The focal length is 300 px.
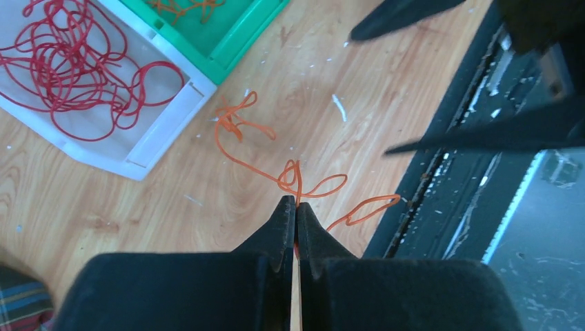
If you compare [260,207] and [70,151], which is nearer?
[70,151]

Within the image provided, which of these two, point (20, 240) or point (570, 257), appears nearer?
point (20, 240)

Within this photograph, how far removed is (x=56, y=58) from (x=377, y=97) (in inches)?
13.02

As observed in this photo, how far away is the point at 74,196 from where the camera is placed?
30.9cm

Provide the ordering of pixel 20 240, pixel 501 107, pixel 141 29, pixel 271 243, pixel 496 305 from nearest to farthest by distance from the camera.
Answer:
pixel 496 305, pixel 271 243, pixel 141 29, pixel 20 240, pixel 501 107

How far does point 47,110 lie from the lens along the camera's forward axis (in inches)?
9.34

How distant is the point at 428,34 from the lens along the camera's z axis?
0.353m

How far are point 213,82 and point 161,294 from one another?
0.914ft

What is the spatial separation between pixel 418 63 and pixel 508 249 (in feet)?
0.911

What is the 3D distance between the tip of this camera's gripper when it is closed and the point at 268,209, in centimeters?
19.9

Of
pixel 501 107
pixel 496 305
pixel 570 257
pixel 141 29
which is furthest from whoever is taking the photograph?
pixel 570 257

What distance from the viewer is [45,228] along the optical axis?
30.8cm

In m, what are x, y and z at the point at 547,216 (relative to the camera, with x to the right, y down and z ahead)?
(0.341, 0.066, 0.403)

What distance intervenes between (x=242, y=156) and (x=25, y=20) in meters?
0.237

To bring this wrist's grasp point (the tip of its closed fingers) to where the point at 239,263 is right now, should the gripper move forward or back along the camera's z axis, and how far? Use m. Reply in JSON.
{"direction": "back", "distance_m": 0.115}

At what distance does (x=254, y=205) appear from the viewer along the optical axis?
1.117ft

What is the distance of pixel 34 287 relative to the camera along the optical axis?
29.8cm

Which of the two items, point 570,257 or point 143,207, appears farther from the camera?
point 570,257

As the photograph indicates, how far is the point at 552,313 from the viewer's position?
420 mm

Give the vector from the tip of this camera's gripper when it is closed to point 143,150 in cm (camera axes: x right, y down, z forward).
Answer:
(-14.3, -3.5, 12.7)

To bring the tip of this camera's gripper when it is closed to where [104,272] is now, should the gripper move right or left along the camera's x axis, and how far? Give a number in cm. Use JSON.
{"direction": "left", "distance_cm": 2.1}

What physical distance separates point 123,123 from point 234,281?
32.1 centimetres

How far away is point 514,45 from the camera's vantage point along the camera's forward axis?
14.6 cm

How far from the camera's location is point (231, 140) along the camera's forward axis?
0.329 meters

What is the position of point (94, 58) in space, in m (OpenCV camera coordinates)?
(-0.195, -0.105, 0.281)

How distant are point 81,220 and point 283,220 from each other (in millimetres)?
304

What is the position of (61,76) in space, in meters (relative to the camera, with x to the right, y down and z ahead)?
(-0.223, -0.086, 0.277)
